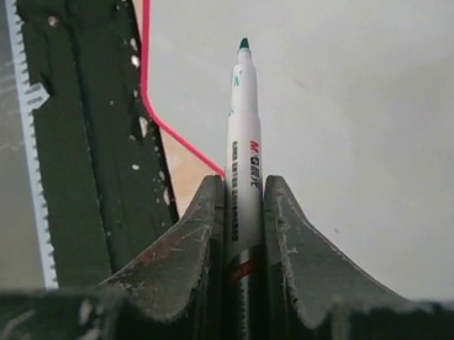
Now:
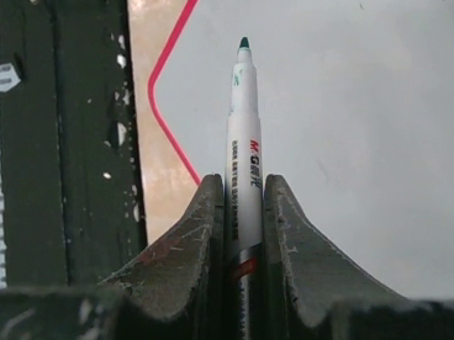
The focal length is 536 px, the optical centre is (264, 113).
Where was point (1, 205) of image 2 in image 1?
[45, 211]
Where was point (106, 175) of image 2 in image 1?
[135, 167]
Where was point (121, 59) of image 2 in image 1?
[135, 60]
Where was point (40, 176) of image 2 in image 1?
[76, 179]
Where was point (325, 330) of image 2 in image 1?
on the gripper
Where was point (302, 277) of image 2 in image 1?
on the gripper
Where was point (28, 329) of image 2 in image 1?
on the gripper
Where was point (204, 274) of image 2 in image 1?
on the gripper
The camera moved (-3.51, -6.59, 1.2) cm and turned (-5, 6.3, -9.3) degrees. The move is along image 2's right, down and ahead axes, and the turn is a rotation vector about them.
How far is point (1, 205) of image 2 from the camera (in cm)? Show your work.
In image 1: (45, 211)
Lens distortion: small
With the camera's turn undone = (45, 211) rotated by (5, -6.3, 9.3) degrees = (-35, 124)
Shift in y = 124 - 205 = -81 px
Pixels from centre = 124 - 113 = 11 px
Depth = (focal length * move down - pixels from centre * move ahead) / shift = (536 * (-6.59) - 11 * 1.2) / (-81) = (-3532.24 - 13.2) / (-81) = -3545.44 / (-81) = 43.8 cm
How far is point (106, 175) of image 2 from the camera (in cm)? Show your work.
In image 1: (135, 167)
Lens distortion: small
With the camera's turn undone = (135, 167) rotated by (5, -6.3, 9.3) degrees = (68, 94)
Shift in y = 94 - 175 = -81 px
Pixels from centre = 94 - 113 = -19 px
Depth = (focal length * move down - pixels from centre * move ahead) / shift = (536 * (-6.59) - (-19) * 1.2) / (-81) = (-3532.24 - (-22.8)) / (-81) = -3509.44 / (-81) = 43.3 cm
